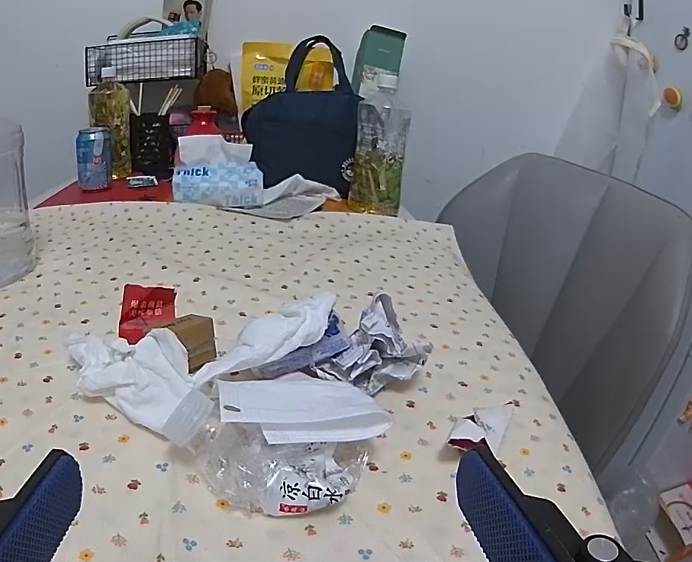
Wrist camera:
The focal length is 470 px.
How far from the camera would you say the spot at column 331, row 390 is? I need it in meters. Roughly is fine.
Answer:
0.27 meters
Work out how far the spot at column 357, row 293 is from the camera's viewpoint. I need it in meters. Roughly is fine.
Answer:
0.49 meters
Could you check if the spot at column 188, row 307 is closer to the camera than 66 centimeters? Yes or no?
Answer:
yes
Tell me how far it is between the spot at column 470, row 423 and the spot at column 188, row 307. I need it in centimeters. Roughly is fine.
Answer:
27 centimeters
